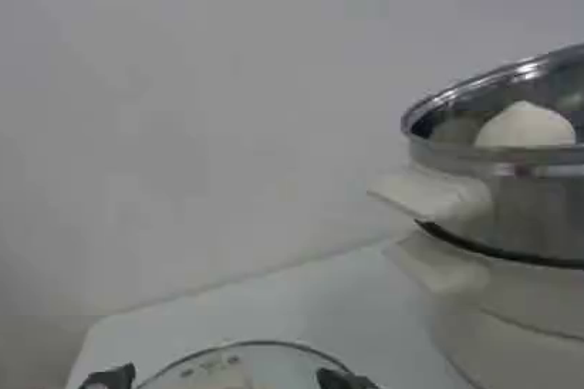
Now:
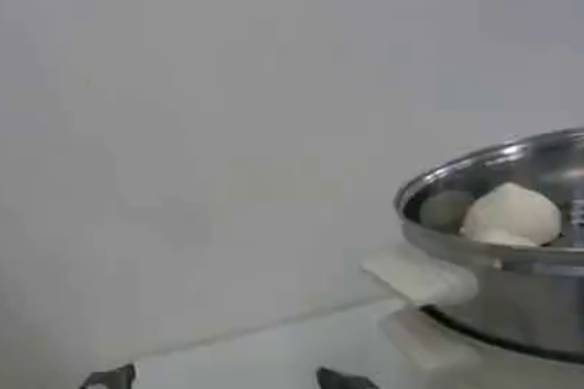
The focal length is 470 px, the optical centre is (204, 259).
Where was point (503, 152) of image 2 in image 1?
[518, 71]
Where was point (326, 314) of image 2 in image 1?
[329, 256]
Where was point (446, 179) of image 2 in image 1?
[456, 102]
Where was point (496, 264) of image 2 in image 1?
[509, 171]
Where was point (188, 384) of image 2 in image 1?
[191, 327]
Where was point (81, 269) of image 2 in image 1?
[79, 216]
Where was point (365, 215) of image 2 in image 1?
[370, 152]
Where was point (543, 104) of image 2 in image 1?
[559, 26]
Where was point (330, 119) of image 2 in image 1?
[333, 50]
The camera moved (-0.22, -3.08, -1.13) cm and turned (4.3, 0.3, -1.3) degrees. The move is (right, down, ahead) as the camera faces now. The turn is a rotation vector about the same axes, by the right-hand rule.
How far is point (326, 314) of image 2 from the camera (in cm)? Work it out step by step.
Same point in image 1: (329, 256)
Lens distortion: small
Corrected for the turn = (329, 256) rotated by (-4.3, -0.3, 1.3) degrees = (326, 294)
Parallax in y = 294 - 314 = -20 px
Pixels from centre = 294 - 259 = 35 px
Depth = (focal length * move down - pixels from centre * move ahead) / parallax = (470 * (-3.08) - 35 * (-1.13)) / (-20) = (-1447.6 - (-39.55)) / (-20) = -1408.05 / (-20) = 70.4 cm
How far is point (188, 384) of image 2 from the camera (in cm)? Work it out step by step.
Same point in image 1: (191, 327)
Lens distortion: small
Corrected for the turn = (191, 327) rotated by (-4.3, -0.3, 1.3) degrees = (186, 363)
Parallax in y = 363 - 384 = -21 px
Pixels from centre = 363 - 259 = 104 px
Depth = (focal length * move down - pixels from centre * move ahead) / parallax = (470 * (-3.08) - 104 * (-1.13)) / (-21) = (-1447.6 - (-117.52)) / (-21) = -1330.08 / (-21) = 63.3 cm
